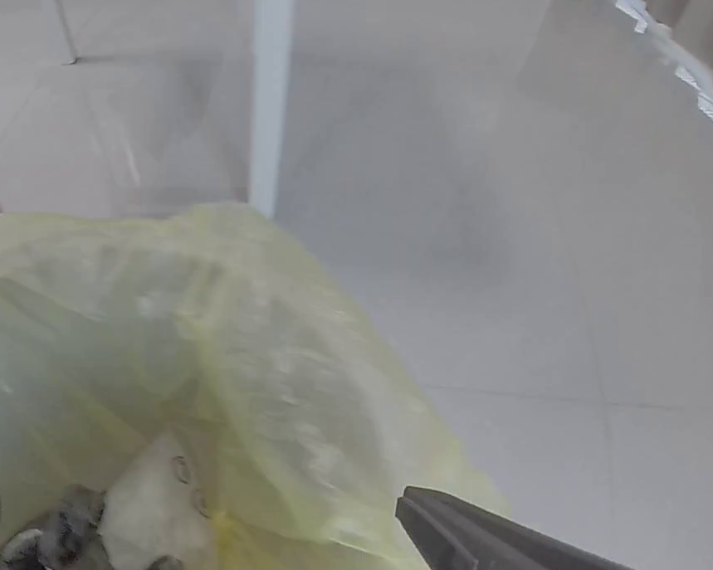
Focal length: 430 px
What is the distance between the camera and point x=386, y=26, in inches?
31.3 in.
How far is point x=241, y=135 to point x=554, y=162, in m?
0.471 m.
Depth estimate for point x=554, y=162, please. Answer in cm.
66.4 cm.
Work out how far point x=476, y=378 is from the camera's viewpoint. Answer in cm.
44.2 cm.
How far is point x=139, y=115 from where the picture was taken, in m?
0.536 m.
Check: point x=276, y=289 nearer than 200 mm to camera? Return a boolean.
True
